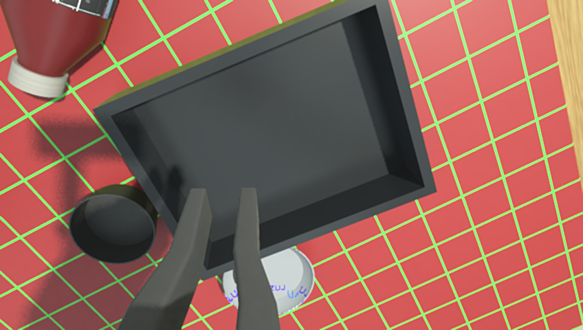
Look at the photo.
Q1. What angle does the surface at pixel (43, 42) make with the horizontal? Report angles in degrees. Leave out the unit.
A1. 31

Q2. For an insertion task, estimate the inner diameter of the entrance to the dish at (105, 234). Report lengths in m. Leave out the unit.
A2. 0.061

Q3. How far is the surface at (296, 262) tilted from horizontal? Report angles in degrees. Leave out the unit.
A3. 1

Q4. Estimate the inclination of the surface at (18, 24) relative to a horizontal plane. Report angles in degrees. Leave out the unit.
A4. 31

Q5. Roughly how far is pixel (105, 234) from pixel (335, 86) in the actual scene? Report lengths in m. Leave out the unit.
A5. 0.223

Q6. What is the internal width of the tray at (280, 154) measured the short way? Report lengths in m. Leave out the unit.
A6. 0.134

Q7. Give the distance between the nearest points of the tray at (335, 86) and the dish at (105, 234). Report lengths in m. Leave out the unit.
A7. 0.016

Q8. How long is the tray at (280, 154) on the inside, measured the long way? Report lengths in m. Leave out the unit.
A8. 0.177

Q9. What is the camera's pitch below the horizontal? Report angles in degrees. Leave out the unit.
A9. 66

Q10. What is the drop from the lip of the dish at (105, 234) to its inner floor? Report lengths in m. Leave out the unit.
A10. 0.020

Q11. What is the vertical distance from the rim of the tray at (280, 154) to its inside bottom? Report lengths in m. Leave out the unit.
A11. 0.037

